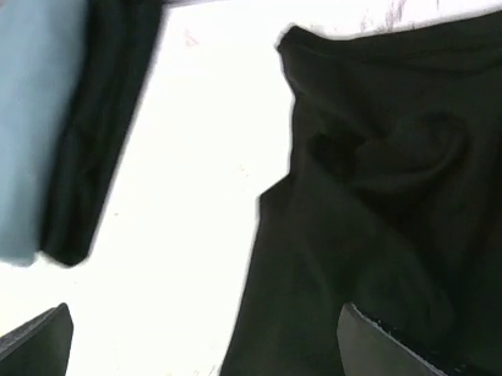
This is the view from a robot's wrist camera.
Moving the grey-blue cloth at (28, 50) which way, left or right, would make it less off-centre in the picture?
right
Pushing the black fabric at (126, 16) from its right side in the image, would it travel toward the middle or the edge of the photo?
the edge
Which side edge, left or right, would the black fabric at (126, 16) leave the frame through if it took the longest horizontal path out?
right
If the black cloth at (434, 132) swapped spots with whatever lies at the centre of the frame, would the centre item head right or left?
right
